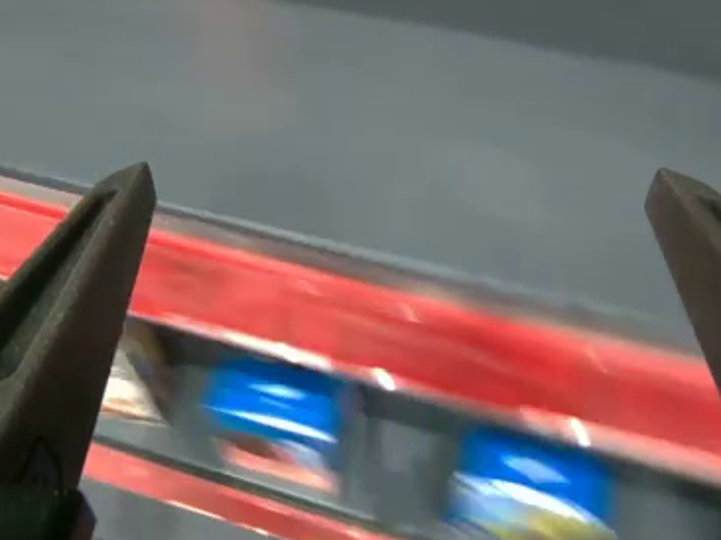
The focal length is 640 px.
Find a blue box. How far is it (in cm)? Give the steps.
Location: (530, 493)
Edge pixels: (454, 487), (611, 487)
Apparent size = 611 - 454 = 157 px
Real size ≈ 10.9 cm
Depth = focal length * real size / apparent size = 640 * 10.9 / 157 = 44.4 cm
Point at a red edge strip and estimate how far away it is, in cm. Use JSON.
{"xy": [566, 381], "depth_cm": 21.9}
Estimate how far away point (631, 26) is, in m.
0.313
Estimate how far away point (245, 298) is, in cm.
24.1
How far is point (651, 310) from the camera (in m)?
0.216
